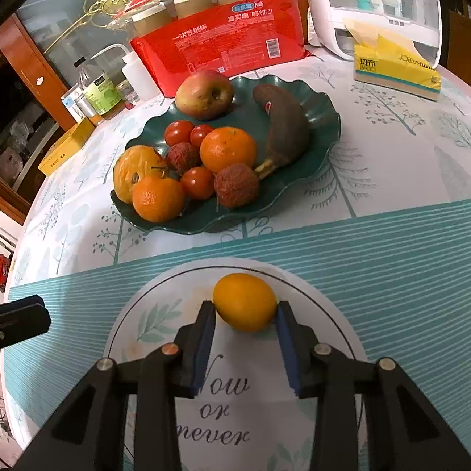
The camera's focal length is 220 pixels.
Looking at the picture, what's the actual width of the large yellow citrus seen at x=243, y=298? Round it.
4 centimetres
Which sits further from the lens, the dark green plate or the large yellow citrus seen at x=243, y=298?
the dark green plate
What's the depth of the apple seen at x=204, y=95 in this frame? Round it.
20 centimetres
